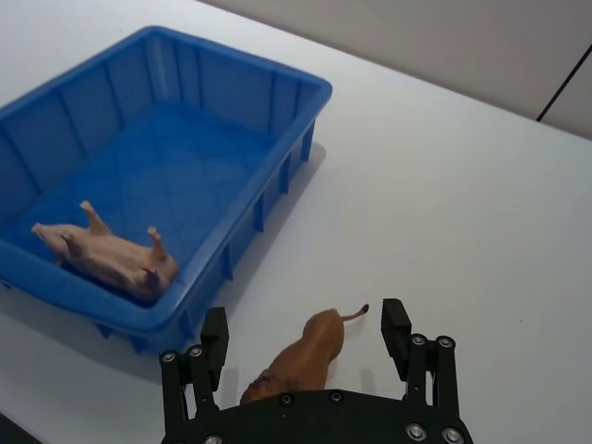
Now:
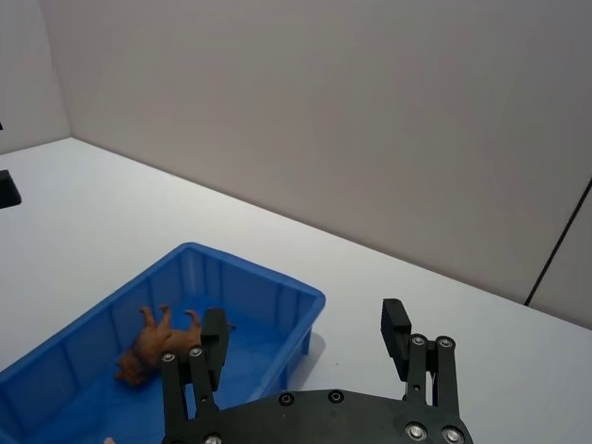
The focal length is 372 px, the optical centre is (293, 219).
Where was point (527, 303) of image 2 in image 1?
[540, 118]
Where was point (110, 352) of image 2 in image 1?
[69, 152]
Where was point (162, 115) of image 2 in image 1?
out of view
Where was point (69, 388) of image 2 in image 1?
[22, 188]
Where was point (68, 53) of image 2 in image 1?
out of view
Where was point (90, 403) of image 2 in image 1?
[54, 207]
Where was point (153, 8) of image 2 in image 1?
out of view
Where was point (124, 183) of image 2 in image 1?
out of view
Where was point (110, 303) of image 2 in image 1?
[56, 84]
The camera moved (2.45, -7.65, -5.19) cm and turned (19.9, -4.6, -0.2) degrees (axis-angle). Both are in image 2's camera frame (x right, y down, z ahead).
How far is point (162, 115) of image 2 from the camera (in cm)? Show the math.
Match in image 1: out of view, so can't triangulate
Estimated depth ≈ 68.7 cm
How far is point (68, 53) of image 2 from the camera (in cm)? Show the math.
Match in image 1: out of view, so can't triangulate
Estimated depth ≈ 75.4 cm
